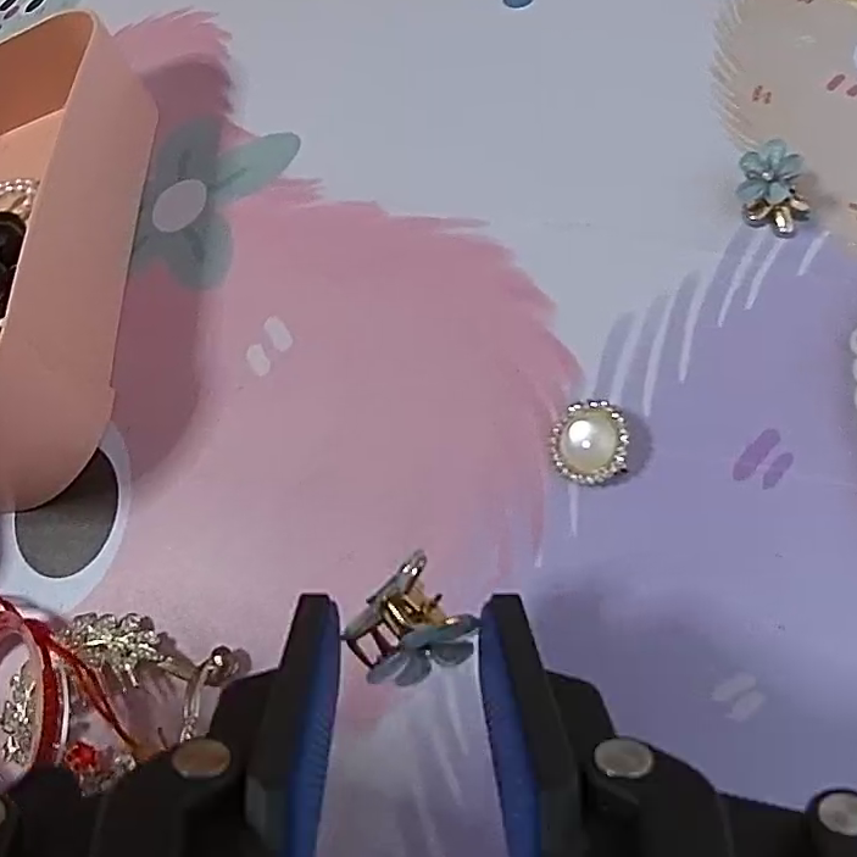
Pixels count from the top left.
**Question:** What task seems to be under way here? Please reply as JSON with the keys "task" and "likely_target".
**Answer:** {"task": "picking up small accessories, perhaps to tidy them", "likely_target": "the blue flower hair clip between the jaws"}

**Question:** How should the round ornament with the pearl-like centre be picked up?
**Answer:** Gently, by its beaded rim.

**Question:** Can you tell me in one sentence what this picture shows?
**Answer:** A black gripper with blue-lined jaws reaches over a colourful cartoon-patterned surface scattered with hair clips and jewellery, with a peach-coloured container at the left.

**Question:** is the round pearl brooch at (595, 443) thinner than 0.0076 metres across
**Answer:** No.

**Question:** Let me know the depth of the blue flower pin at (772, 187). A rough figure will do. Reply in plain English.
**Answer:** The z-distance from the camera to the blue flower pin at (772, 187) is 0.17 metres.

